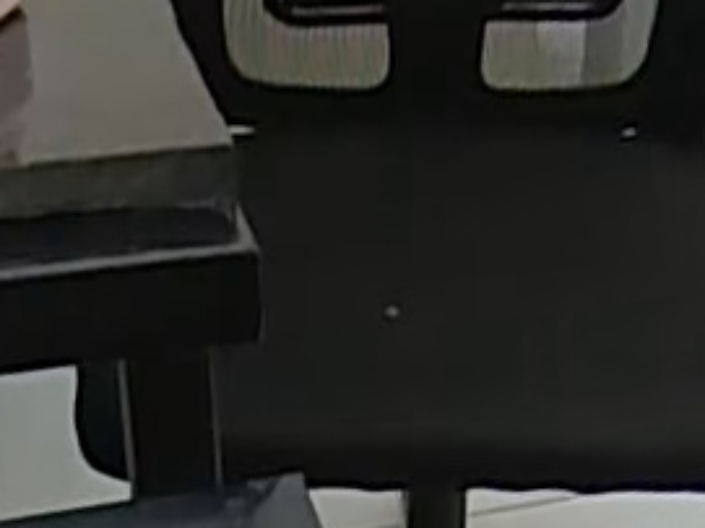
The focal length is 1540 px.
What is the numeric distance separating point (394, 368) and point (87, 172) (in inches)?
27.52

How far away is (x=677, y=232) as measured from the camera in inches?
47.27

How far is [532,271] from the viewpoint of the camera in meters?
1.172

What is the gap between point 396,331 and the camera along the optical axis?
1.129 metres

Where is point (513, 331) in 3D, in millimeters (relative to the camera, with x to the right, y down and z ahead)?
(121, 51, 1158)

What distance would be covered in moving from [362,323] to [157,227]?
0.655 meters

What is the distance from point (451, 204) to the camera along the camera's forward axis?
3.952 ft

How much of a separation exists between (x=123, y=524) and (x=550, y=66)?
0.927m

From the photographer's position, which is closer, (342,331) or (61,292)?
(61,292)

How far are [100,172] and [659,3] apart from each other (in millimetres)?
853

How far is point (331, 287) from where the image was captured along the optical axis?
1.101m

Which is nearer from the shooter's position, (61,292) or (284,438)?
(61,292)

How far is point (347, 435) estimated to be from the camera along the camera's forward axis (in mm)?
943

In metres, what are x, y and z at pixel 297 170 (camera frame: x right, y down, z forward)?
(-0.045, -0.078, 1.287)

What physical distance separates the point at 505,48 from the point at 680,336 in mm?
277

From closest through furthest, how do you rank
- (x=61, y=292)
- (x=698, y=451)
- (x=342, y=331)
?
(x=61, y=292)
(x=698, y=451)
(x=342, y=331)

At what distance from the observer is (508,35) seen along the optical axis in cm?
125.7

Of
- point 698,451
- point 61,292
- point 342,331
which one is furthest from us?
point 342,331

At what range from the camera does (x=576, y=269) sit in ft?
3.851

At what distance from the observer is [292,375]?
1120mm

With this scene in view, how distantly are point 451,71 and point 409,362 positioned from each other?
275 millimetres

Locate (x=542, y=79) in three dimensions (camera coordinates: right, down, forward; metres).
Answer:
(0.162, -0.157, 1.305)
